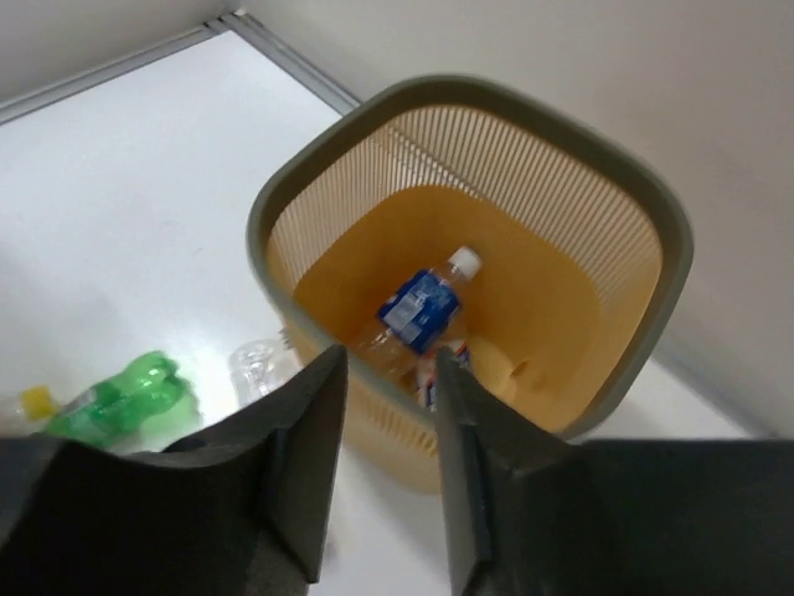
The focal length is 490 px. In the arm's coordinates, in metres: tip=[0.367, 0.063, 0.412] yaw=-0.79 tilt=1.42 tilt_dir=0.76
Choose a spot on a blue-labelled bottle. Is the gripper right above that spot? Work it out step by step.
Blue-labelled bottle: at (422, 304)
Spot straight below the gripper: (355, 520)
Offset right in the image ≈ 0.049 m
Offset up in the image ≈ 0.175 m
Image right, in the arm's axes = (cos(yaw), sin(yaw)) = (cos(-0.79), sin(-0.79)) = (0.704, -0.710)
Image up, in the arm's axes = (-sin(yaw), cos(yaw)) = (0.710, 0.704)
Move = offset right × image right + offset up × image up = 0.049 × (0.704, -0.710) + 0.175 × (0.710, 0.704) = (0.159, 0.088) m
Goal = tip + move = (0.367, 0.063) + (0.159, 0.088) = (0.526, 0.151) m
Length of the move = √(0.159² + 0.088²) = 0.182 m
Lined up (within 0.02 m)? 0.182 ≥ 0.02, so no
